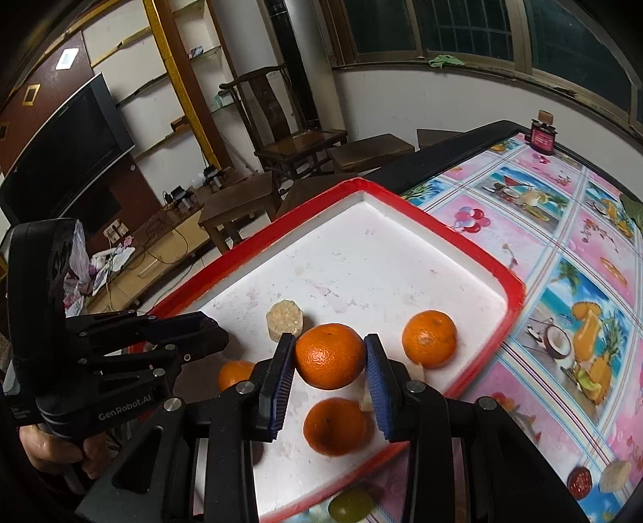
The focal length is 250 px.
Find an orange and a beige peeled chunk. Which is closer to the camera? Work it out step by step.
Orange: at (329, 355), depth ≈ 10.4 cm
Beige peeled chunk: at (284, 320), depth ≈ 16.9 cm
Compare the depths: 10.4 < 16.9
Closer to the camera: orange
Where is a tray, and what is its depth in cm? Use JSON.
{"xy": [268, 375], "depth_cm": 8.7}
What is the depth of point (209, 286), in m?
0.222
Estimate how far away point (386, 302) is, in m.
0.188
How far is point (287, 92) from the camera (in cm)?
136.1
